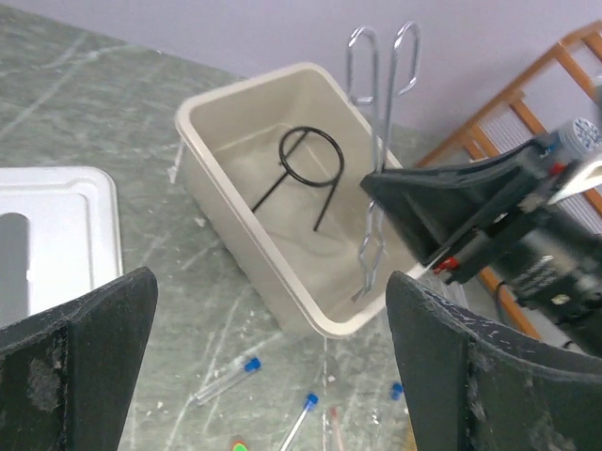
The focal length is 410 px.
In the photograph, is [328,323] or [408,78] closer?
[328,323]

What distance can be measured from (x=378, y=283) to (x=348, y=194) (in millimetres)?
137

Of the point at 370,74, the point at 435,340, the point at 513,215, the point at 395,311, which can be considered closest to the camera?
the point at 435,340

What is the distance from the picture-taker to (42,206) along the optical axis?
44.7cm

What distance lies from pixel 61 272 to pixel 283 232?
273mm

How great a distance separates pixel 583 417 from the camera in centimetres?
5.4

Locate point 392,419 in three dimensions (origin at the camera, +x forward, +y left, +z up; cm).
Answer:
(51.3, -11.6, -24.6)

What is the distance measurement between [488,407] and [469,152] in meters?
0.602

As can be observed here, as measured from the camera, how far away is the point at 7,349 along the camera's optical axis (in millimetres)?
72

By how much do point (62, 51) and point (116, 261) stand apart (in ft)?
1.066

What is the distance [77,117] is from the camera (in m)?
0.520

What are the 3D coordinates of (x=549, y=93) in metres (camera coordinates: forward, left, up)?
(0.611, -0.369, 0.196)

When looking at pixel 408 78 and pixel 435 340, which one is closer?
pixel 435 340

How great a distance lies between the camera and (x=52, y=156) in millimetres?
488

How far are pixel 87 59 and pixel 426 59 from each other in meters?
0.500

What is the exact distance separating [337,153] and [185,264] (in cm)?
24.7

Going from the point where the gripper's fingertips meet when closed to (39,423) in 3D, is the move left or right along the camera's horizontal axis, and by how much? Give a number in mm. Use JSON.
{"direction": "left", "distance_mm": 40}

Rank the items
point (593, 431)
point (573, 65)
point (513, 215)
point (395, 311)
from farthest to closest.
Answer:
point (573, 65)
point (513, 215)
point (395, 311)
point (593, 431)

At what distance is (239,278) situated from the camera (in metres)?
0.515

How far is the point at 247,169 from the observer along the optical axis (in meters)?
0.582

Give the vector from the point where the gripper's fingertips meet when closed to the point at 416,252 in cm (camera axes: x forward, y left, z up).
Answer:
(14.4, -9.4, -0.1)

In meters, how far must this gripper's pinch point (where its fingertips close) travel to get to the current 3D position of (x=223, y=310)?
0.361

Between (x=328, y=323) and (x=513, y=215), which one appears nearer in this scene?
(x=513, y=215)

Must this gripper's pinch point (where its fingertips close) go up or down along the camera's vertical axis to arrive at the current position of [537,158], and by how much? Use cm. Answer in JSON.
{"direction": "up", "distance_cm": 5.6}

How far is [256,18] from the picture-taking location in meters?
0.572

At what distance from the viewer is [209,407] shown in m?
0.441

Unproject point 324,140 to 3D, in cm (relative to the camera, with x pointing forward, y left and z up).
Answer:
(55.8, -3.3, 11.6)
